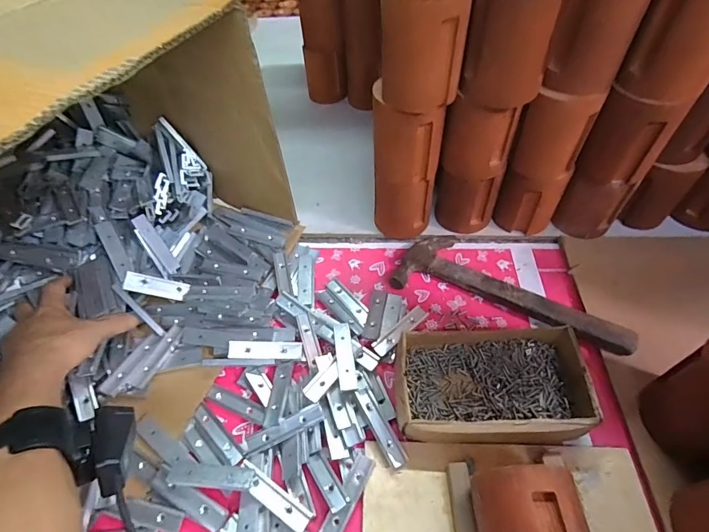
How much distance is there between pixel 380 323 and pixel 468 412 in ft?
0.436

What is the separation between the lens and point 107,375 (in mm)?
419

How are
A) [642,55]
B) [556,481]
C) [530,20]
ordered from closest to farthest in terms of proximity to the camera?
[556,481]
[530,20]
[642,55]

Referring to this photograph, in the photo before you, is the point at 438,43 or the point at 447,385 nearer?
the point at 438,43

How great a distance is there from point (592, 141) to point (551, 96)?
0.280 ft

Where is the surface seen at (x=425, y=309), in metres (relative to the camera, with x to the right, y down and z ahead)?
(0.088, 0.054, 0.486)

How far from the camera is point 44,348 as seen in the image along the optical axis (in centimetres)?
34.0

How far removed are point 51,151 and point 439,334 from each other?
555mm

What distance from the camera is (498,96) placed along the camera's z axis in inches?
15.03

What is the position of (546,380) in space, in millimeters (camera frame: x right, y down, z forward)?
(197, 117, 402)

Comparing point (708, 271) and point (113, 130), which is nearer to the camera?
point (708, 271)

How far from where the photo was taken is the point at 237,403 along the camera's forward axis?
0.420 m

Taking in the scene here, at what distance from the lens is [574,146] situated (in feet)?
1.429

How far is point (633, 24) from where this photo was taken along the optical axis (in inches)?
13.29

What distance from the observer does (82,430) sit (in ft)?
1.018

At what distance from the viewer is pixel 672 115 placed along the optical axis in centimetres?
37.7

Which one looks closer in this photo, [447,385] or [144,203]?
[447,385]

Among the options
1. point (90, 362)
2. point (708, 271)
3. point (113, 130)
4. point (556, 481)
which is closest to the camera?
point (556, 481)

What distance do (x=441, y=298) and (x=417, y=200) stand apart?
127 mm

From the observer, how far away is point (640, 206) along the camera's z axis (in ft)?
1.658

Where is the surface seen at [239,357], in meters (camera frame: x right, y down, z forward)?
(-0.126, 0.099, 0.428)

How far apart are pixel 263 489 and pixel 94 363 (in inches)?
8.78

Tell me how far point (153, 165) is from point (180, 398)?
31.8cm
